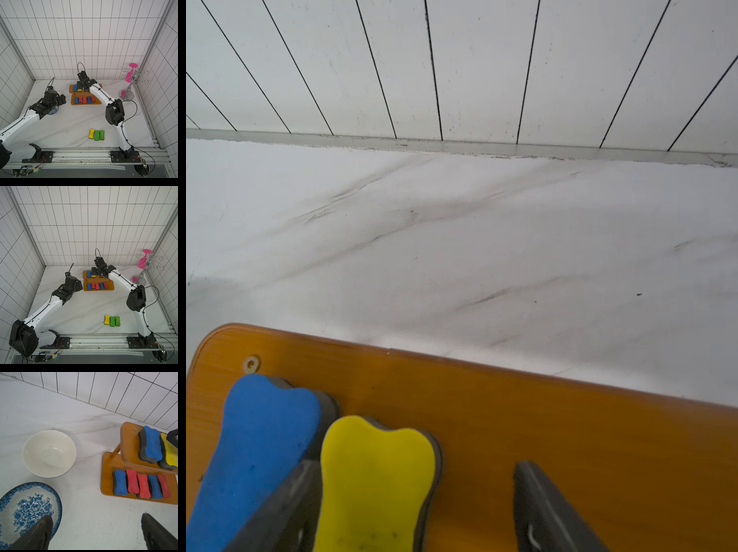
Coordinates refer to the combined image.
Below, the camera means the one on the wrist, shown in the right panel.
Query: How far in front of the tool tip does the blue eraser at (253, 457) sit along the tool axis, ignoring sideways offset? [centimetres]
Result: 1.5
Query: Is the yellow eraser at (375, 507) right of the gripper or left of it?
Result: left
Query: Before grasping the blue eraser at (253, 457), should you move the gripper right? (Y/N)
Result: N.
